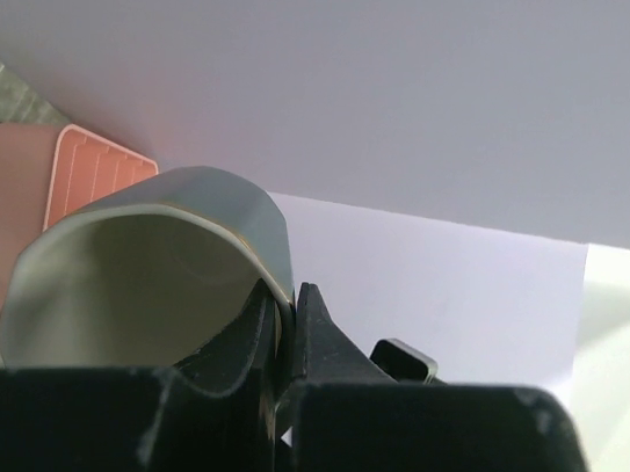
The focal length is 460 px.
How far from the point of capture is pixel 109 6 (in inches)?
14.42

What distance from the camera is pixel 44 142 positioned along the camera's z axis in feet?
1.553

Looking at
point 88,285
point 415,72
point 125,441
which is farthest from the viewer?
point 415,72

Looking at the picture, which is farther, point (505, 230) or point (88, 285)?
point (505, 230)

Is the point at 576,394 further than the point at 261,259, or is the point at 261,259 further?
the point at 576,394

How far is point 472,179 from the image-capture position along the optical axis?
0.614 meters

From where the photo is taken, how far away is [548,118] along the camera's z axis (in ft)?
1.419

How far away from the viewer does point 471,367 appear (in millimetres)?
811

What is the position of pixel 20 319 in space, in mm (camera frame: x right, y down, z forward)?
(-86, 24, 130)

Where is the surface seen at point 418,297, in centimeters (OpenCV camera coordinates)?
(18.7, 11.1, 82.3)

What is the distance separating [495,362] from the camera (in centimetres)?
81.3

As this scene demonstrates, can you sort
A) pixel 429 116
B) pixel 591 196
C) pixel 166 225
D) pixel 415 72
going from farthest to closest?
pixel 591 196, pixel 429 116, pixel 415 72, pixel 166 225

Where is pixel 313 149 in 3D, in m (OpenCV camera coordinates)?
(-0.002, -0.115, 0.603)

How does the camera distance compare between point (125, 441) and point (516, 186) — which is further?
point (516, 186)

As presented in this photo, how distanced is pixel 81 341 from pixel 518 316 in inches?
32.08

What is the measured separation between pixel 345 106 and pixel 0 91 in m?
0.377

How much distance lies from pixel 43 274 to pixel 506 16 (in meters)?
0.321

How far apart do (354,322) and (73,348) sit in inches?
27.14

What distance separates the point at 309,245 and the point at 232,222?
70.0 cm

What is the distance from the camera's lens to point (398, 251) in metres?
0.833

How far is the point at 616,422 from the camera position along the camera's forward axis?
0.880 m

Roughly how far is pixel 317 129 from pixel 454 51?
0.694 feet

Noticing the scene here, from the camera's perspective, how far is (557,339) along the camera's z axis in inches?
32.39
